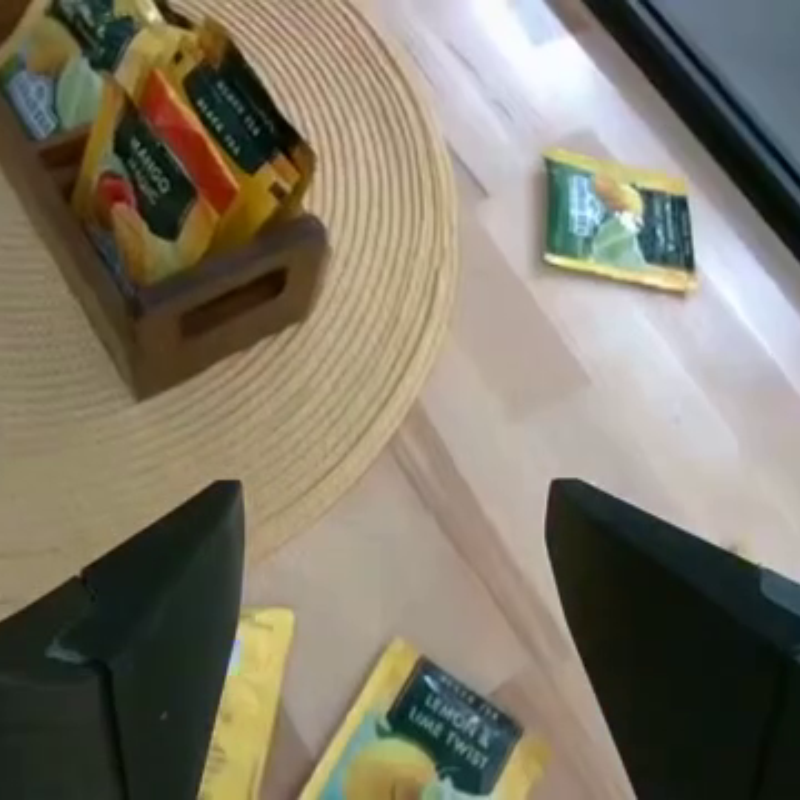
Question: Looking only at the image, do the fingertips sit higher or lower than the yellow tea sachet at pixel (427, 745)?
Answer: higher

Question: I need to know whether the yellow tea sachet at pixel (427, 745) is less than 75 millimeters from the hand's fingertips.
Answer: no

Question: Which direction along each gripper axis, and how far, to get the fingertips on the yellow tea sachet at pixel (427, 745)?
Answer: 18 millimeters right, 140 millimeters down and 91 millimeters forward

